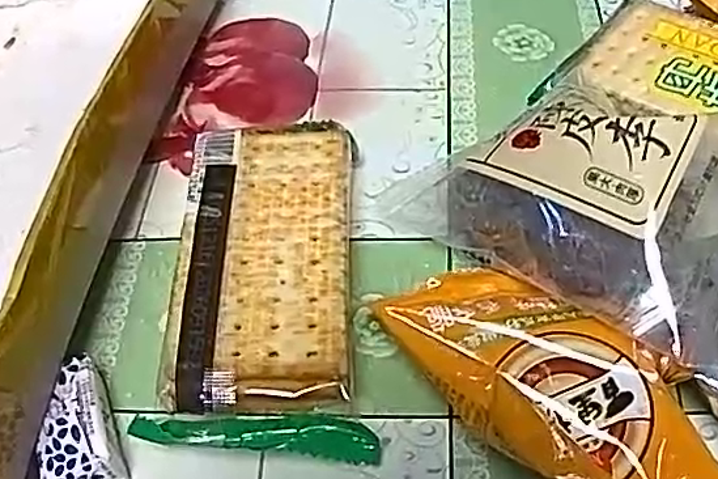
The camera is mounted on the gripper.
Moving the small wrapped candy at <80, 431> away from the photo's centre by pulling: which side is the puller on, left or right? left
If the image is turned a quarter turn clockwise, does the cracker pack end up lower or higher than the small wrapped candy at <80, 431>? lower
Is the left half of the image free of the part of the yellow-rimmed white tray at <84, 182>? no
